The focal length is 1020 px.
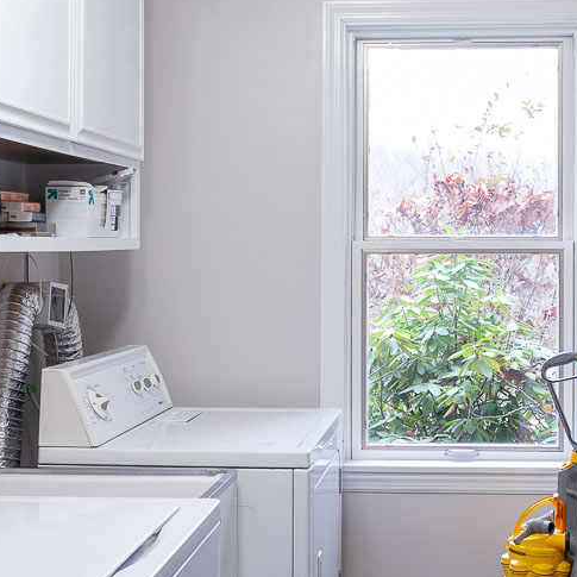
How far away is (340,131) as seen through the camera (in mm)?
3264

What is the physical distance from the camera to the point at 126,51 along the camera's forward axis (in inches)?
109

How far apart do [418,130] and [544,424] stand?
104 cm

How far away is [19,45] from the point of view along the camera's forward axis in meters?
2.02

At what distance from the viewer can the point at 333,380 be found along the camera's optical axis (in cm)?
328

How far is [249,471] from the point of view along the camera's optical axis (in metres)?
2.38

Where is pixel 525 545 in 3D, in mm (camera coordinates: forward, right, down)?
(2702, 612, 666)

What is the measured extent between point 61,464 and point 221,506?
47cm

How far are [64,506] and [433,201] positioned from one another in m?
1.93

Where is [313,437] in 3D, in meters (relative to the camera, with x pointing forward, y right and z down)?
(2.62, 0.06, 0.38)

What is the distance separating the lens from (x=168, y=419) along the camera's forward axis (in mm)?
2901

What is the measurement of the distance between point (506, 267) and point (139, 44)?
1386 millimetres

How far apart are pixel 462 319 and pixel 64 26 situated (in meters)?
1.68

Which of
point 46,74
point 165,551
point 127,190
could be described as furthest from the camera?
point 127,190

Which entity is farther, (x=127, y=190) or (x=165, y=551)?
(x=127, y=190)

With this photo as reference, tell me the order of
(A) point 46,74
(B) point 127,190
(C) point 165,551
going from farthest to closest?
(B) point 127,190 → (A) point 46,74 → (C) point 165,551

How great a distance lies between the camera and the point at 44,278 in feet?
10.5

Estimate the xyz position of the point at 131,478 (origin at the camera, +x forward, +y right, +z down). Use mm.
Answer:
(2190, -337, 408)

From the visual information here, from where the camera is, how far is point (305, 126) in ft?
10.7

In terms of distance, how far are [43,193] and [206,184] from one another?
0.52 metres

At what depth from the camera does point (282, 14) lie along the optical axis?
10.7 ft

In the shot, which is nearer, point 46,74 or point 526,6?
point 46,74
